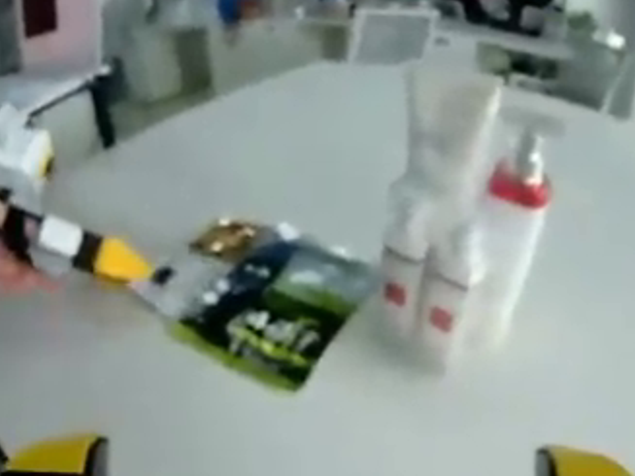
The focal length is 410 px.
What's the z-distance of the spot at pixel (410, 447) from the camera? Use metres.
About 0.217 m
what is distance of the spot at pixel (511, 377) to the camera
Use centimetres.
About 25.4 cm
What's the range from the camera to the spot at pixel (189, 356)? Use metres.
About 0.279 m
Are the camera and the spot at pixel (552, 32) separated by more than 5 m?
No
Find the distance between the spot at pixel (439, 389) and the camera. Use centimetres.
About 25.1 cm
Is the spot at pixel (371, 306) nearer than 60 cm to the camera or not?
Yes
